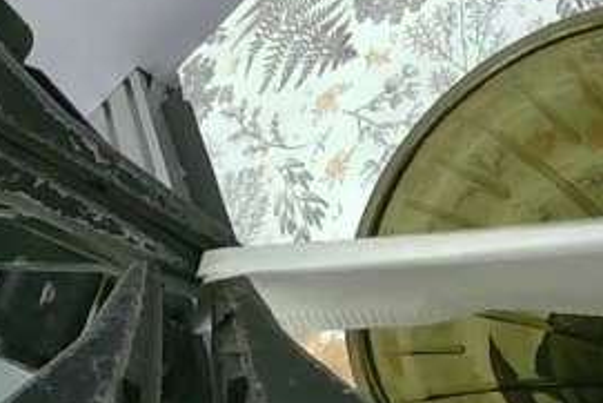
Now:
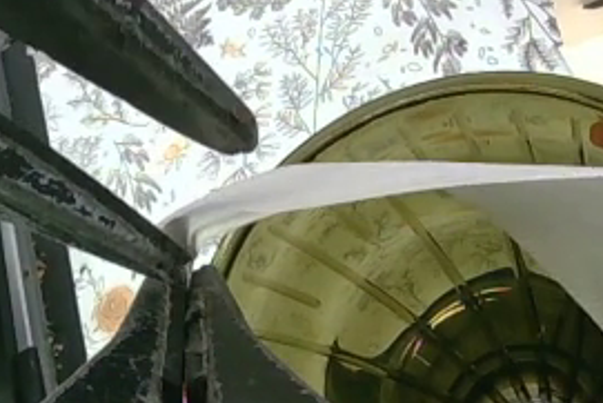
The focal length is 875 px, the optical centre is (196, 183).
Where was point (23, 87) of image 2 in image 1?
[184, 132]
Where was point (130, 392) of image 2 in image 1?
on the gripper
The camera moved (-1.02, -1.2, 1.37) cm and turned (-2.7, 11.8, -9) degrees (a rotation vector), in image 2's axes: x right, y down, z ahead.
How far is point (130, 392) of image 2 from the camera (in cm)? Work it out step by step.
In image 1: it moves with the camera, so can't triangulate
Depth ~ 9.1 cm
